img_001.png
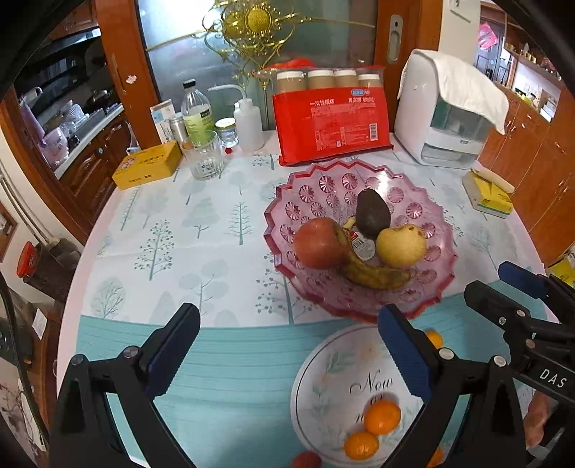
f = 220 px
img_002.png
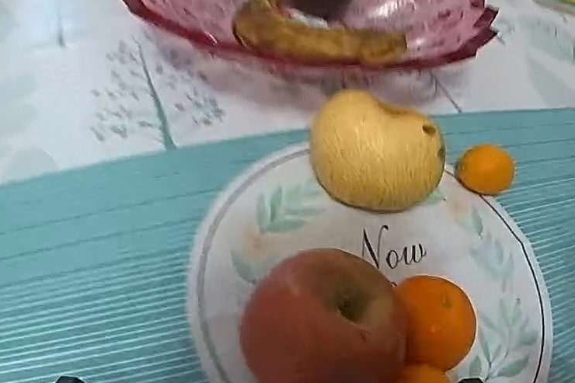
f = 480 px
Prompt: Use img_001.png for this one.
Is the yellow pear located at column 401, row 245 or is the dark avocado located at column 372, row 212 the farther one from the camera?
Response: The dark avocado

